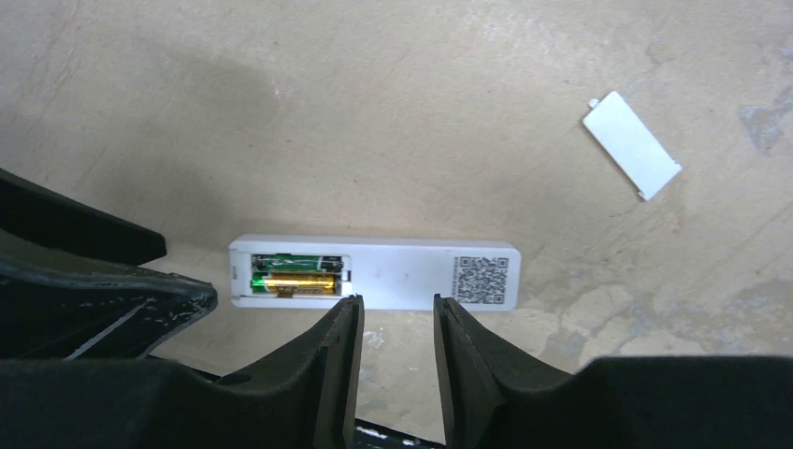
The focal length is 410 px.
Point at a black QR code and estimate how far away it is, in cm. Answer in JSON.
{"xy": [480, 271], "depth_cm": 21.0}
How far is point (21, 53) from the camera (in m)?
0.195
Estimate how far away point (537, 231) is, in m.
0.230
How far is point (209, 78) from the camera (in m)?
0.203
